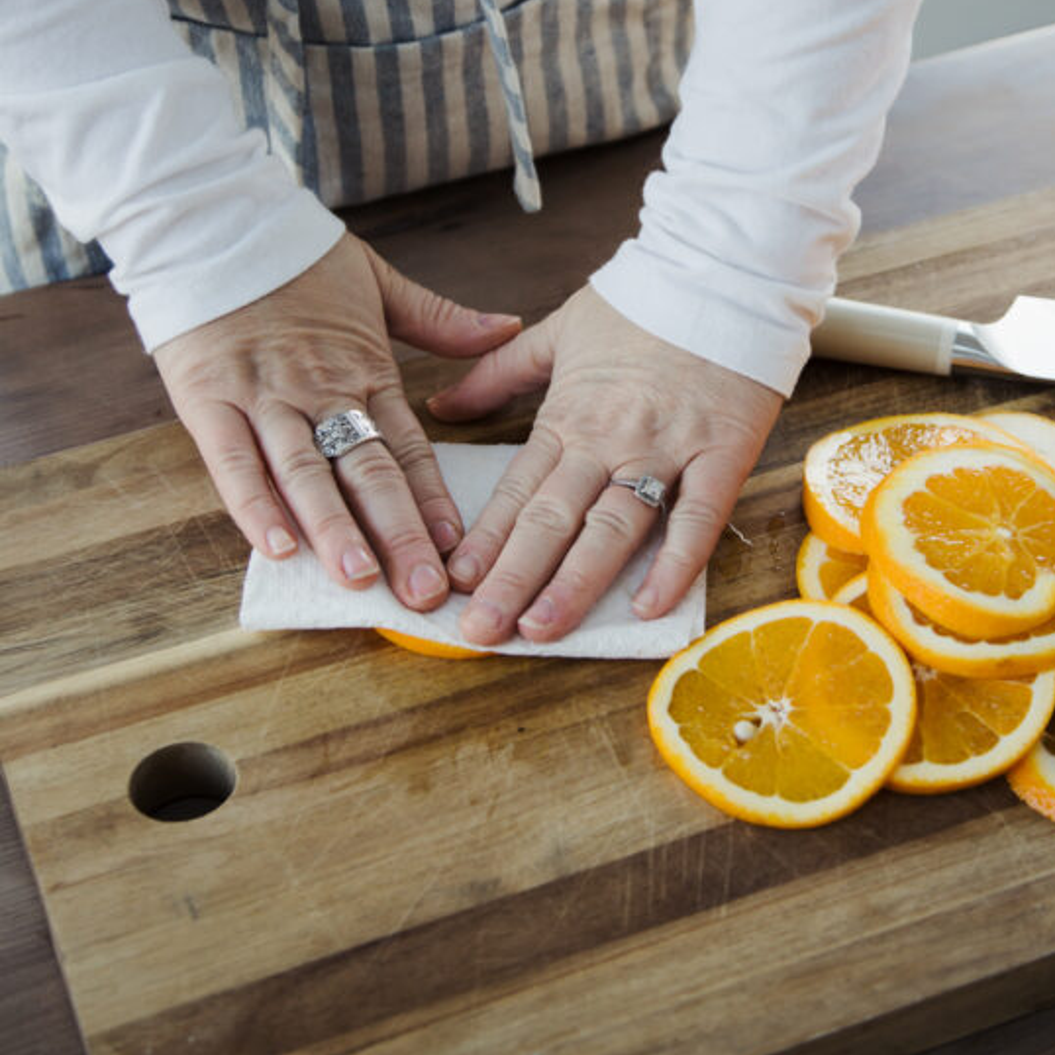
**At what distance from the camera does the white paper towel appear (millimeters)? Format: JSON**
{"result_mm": 838}

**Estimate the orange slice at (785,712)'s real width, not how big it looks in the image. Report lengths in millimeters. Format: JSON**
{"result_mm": 77}

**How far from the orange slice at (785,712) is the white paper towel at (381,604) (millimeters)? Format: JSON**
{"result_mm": 128}

